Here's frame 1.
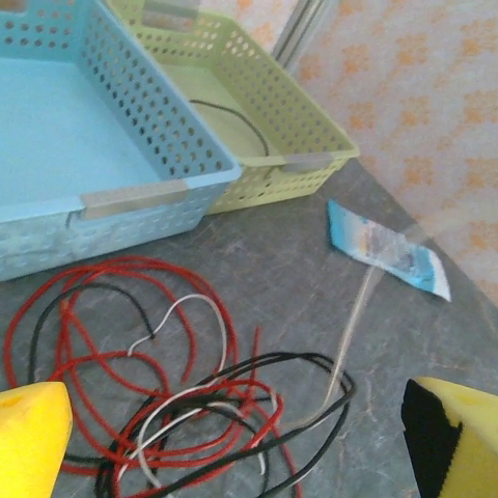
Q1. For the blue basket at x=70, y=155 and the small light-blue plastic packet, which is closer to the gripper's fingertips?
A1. the blue basket

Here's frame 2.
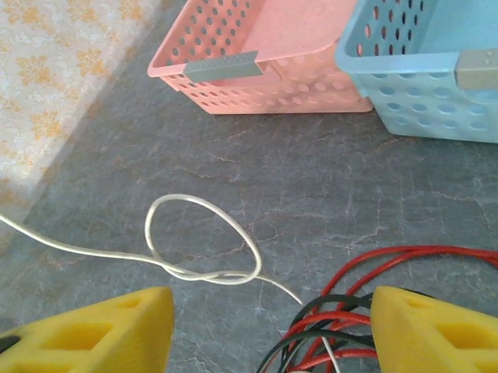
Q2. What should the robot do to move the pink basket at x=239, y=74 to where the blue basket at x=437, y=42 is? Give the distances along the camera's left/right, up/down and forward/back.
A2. right 5.9 in, up 1.1 in, forward 0.2 in

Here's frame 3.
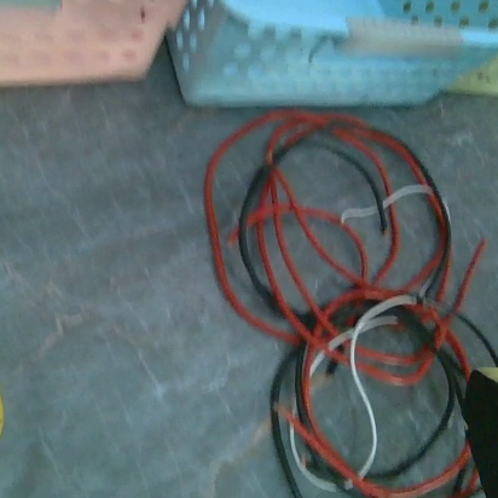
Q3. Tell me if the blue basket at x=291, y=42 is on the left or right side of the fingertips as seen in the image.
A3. right

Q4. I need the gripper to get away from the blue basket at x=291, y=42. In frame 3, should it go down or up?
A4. down

